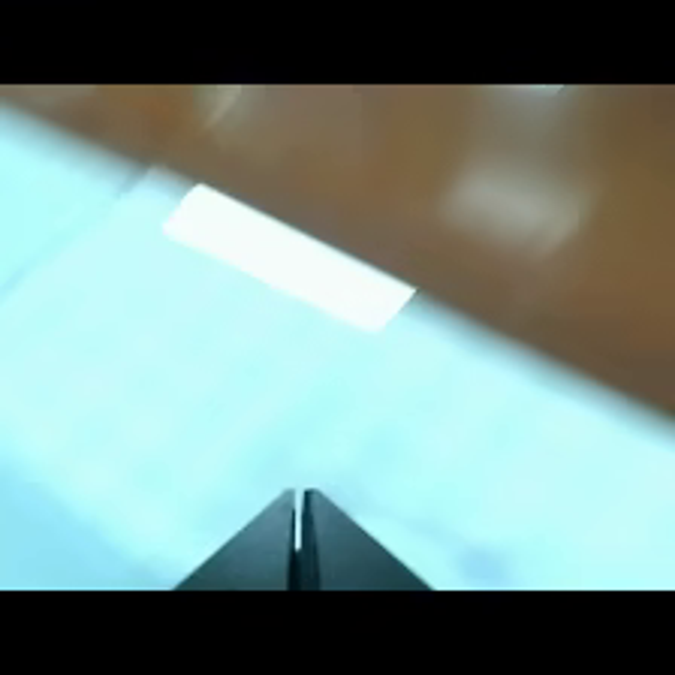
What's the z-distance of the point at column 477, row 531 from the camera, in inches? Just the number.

22.5

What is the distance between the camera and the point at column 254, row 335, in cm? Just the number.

71.8

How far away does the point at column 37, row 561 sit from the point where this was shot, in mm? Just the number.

616

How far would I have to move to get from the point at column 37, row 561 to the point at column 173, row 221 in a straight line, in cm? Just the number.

41.8

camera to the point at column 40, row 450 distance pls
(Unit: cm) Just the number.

68.3

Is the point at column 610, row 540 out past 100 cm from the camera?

No.

